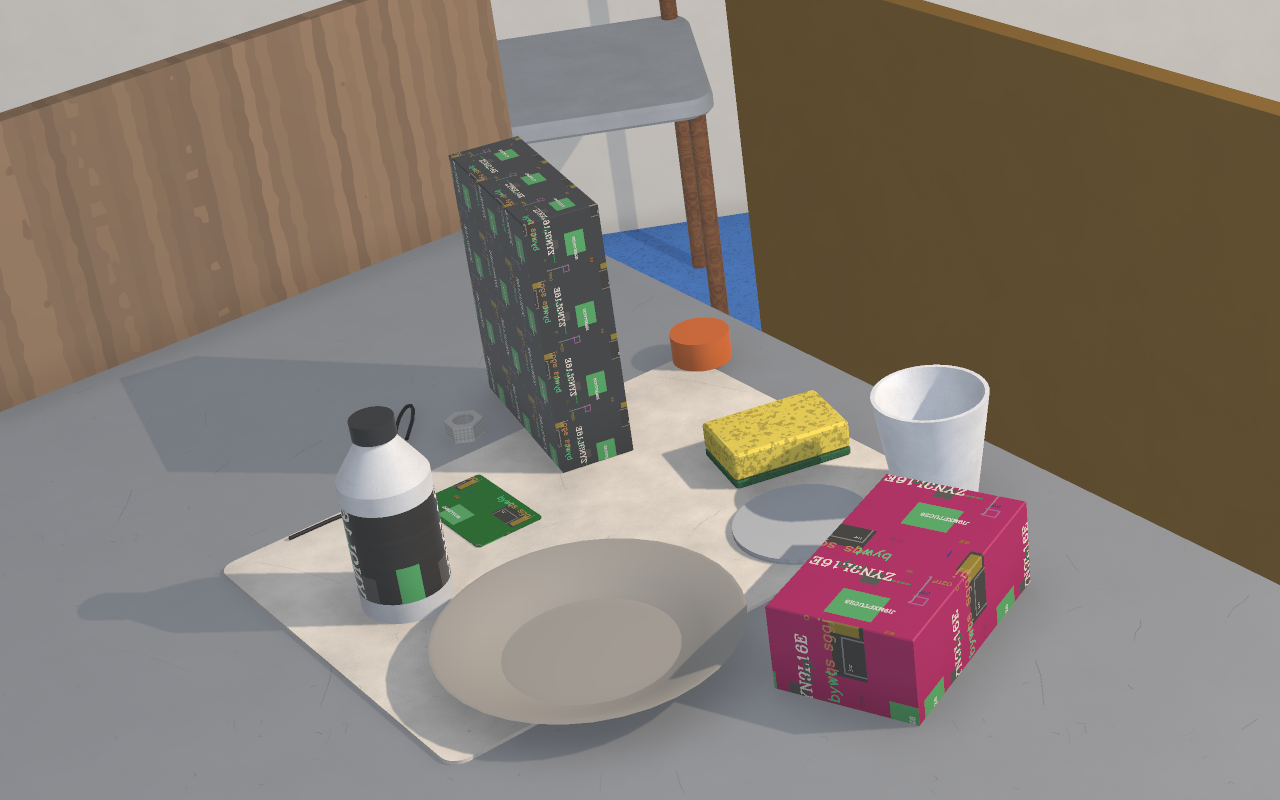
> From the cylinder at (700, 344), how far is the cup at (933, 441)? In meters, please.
About 0.30 metres apart.
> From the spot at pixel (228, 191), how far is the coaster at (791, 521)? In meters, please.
About 0.63 metres apart.
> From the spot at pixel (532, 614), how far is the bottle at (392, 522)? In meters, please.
About 0.11 metres apart.
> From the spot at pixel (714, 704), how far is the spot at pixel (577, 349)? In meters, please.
About 0.33 metres apart.
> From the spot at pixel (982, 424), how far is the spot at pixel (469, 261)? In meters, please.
About 0.43 metres apart.
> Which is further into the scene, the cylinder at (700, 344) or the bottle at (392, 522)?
The cylinder sits farther back.
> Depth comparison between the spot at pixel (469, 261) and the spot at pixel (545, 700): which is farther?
The spot at pixel (469, 261) is the farther one.
